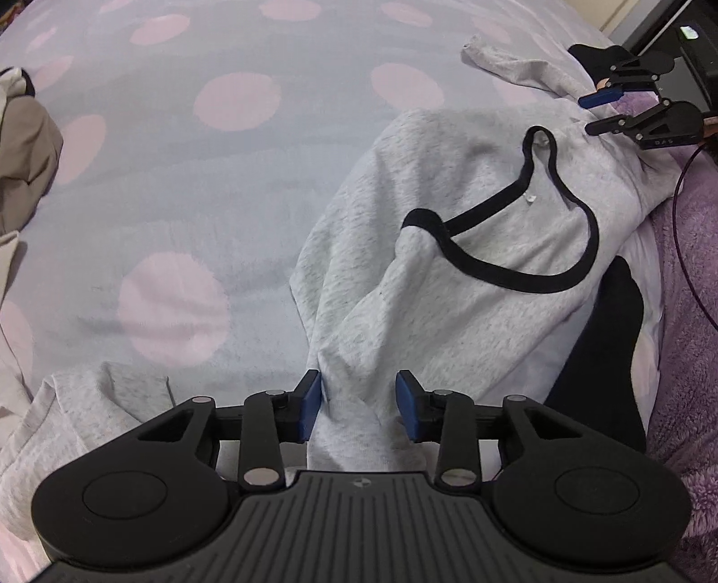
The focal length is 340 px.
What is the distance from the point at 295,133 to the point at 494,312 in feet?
0.466

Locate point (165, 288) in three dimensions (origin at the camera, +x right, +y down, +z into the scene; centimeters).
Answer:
(-8.8, -0.1, 13.1)

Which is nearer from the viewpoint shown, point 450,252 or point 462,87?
point 450,252

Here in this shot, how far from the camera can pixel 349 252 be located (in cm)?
14.2

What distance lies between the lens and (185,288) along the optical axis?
0.438 ft

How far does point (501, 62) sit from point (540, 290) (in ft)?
0.799

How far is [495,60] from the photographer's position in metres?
0.246

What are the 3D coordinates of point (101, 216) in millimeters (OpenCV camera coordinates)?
(-134, -38, 128)

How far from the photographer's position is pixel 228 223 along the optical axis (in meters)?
0.144

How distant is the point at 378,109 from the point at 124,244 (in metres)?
0.163

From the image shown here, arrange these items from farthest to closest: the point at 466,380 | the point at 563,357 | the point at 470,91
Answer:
the point at 470,91, the point at 563,357, the point at 466,380

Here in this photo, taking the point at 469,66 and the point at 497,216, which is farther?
the point at 469,66

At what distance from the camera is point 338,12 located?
20.9 centimetres

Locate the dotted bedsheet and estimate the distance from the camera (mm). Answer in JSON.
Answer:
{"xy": [178, 178], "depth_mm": 143}

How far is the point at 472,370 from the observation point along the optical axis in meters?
0.144

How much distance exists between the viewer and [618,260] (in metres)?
0.220

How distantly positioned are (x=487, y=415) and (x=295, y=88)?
0.196 meters

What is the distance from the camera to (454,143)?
0.182 metres
